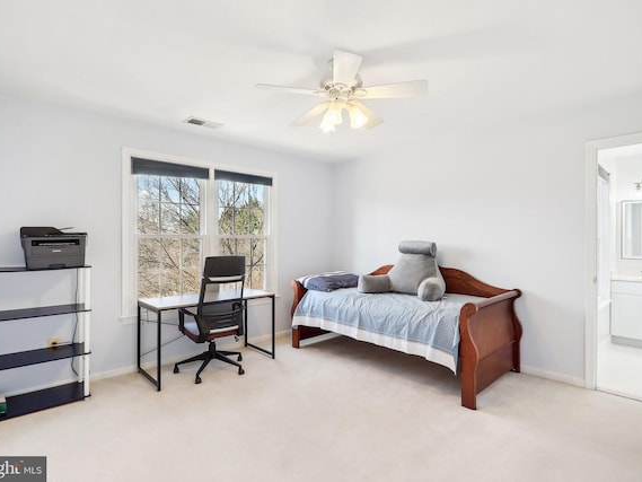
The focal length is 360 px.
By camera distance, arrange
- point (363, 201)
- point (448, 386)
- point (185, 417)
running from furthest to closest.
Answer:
point (363, 201) > point (448, 386) > point (185, 417)

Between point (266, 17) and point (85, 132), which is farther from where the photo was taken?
point (85, 132)

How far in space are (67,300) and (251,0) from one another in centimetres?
284

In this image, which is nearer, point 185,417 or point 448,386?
point 185,417

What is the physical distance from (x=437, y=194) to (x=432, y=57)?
209 centimetres

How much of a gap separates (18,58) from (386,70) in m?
2.32

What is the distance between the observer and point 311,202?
5.03 meters

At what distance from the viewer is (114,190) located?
339 centimetres

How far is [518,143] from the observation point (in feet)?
11.3

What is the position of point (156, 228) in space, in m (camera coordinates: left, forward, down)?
(1.68, 3.74, -0.13)

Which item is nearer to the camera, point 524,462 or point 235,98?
point 524,462

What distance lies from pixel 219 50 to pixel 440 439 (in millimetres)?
2764

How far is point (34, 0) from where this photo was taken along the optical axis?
1.75m

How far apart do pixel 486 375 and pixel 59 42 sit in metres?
3.76

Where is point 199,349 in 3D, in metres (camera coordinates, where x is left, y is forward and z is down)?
(1.31, 3.94, 1.17)

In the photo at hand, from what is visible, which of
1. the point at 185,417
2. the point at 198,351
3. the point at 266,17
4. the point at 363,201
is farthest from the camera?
the point at 363,201

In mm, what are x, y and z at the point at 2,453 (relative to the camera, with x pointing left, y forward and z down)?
(1888, 2194, 1261)

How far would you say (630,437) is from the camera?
2.25 m

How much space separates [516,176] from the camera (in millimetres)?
3475

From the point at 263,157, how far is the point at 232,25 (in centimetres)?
255

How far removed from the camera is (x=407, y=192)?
173 inches

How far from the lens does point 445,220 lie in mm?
4034

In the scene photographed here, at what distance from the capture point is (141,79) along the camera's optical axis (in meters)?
2.59
